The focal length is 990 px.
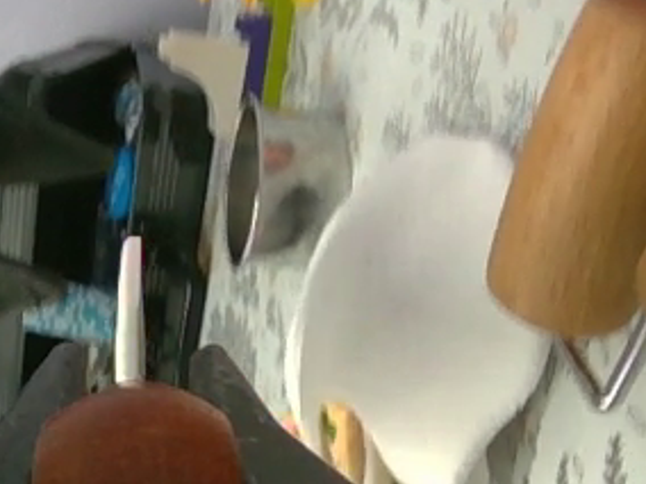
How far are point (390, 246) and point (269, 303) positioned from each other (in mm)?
222

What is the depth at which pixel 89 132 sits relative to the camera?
2.599 ft

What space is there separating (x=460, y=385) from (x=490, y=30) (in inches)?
4.02

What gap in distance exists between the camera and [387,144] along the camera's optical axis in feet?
1.14

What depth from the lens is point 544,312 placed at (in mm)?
196

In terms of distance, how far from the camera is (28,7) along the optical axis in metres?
0.84

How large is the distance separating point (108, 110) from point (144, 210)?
0.14 m

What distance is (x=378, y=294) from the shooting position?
26.7 centimetres

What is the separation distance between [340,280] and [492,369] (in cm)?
7.6

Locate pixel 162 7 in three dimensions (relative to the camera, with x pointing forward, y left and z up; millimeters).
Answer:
(865, 144, 209)

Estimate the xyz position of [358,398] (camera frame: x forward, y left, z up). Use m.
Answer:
(0.263, -0.008, -0.041)

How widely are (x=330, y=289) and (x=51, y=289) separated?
0.516ft

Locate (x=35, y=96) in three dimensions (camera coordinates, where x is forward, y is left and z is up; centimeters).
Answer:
(66.2, 20.0, 10.1)

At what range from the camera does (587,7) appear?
0.18 meters

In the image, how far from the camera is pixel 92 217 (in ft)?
2.63

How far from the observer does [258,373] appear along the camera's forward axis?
505mm

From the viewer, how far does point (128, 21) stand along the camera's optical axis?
0.86 metres
